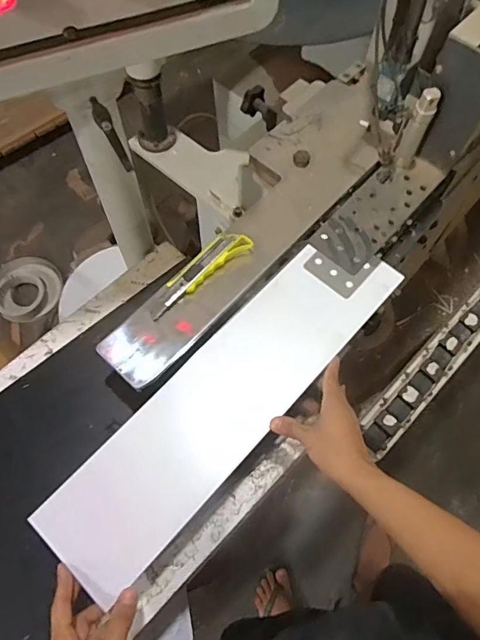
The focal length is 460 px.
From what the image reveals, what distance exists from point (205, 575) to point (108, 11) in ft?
4.24

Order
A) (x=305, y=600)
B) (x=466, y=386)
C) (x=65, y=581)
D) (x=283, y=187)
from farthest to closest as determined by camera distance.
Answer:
(x=466, y=386) → (x=305, y=600) → (x=283, y=187) → (x=65, y=581)

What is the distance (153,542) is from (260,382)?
22.9cm

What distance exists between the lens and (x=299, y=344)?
24.89 inches

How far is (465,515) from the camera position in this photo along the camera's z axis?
4.419 feet

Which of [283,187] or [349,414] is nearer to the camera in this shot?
[349,414]

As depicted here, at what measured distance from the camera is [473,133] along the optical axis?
0.63 metres

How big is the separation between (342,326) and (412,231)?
0.707ft

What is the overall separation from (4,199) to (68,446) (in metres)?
1.49

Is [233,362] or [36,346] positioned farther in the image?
[36,346]

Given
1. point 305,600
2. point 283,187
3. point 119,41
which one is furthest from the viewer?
point 305,600

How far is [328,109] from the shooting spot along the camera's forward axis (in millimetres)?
789

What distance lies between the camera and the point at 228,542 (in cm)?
131.3

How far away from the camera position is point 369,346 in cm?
156.4

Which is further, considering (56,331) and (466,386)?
(466,386)

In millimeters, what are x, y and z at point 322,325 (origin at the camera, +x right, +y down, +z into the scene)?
(112, 8, 635)

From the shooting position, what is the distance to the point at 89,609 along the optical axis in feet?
1.72

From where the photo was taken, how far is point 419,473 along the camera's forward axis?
4.639 feet

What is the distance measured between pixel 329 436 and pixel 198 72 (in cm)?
189.5

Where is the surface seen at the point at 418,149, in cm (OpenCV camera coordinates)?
(25.4, -24.3, 66.1)

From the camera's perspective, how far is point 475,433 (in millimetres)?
1468

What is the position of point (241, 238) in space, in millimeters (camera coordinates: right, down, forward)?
(2, -116, 661)

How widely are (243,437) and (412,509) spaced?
215mm
